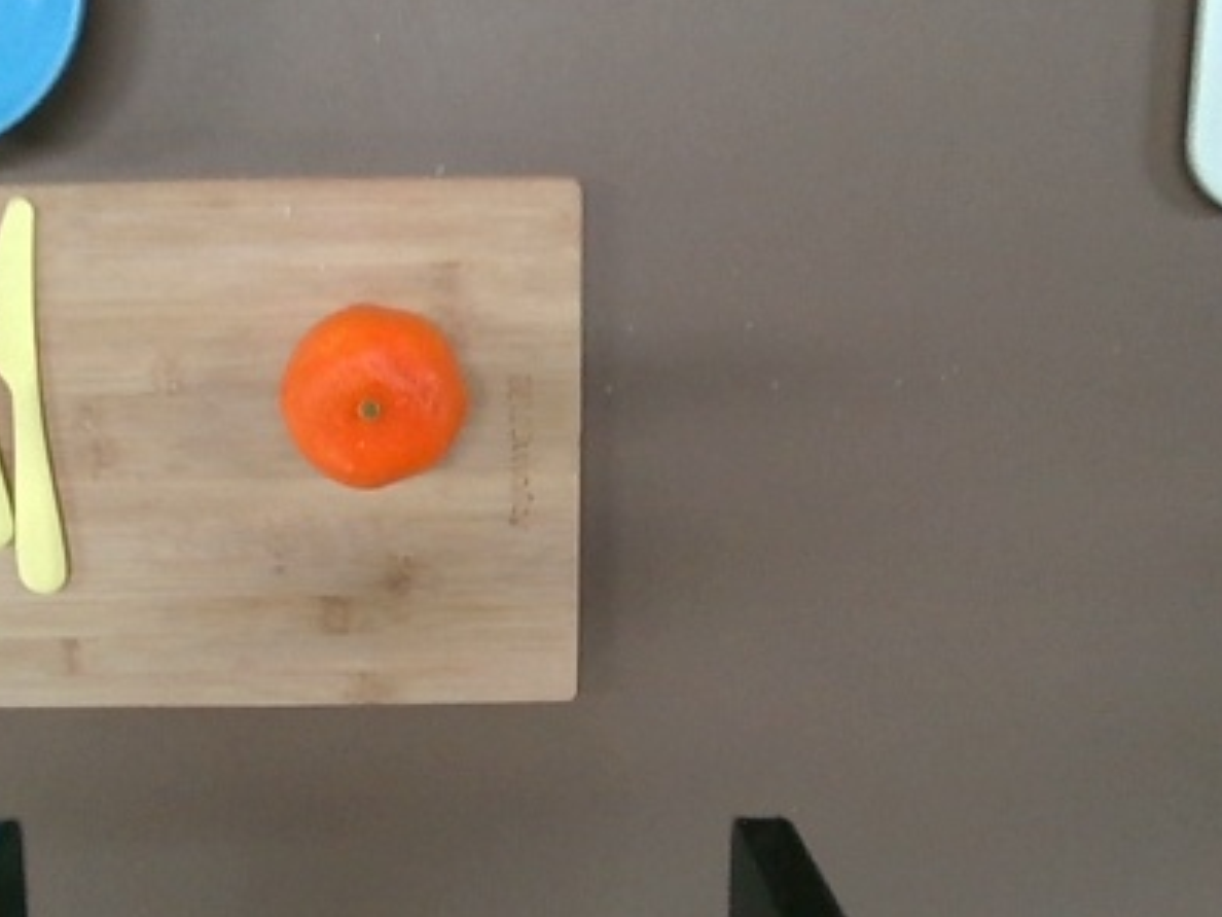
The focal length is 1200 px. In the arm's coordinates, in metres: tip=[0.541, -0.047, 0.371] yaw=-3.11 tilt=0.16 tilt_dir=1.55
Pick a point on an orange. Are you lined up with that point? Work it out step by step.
Orange: pixel (378, 399)
Spot straight below the gripper: (436, 354)
Offset right in the image: about -0.022 m
Offset up in the image: about -0.014 m
Image right, in the arm's axes = (cos(yaw), sin(yaw)) = (cos(-3.11), sin(-3.11)) = (-1.000, -0.032)
Image up, in the arm's axes = (-sin(yaw), cos(yaw)) = (0.032, -1.000)
Move = offset right * image right + offset up * image up = -0.022 * (-1.000, -0.032) + (-0.014) * (0.032, -1.000) = (0.022, 0.015) m
Target = tip + move = (0.541, -0.047) + (0.022, 0.015) = (0.563, -0.032) m
Distance to move = sqrt(0.022^2 + 0.015^2) = 0.027 m
Lined up (within 0.02 m)? 0.027 >= 0.02, so no
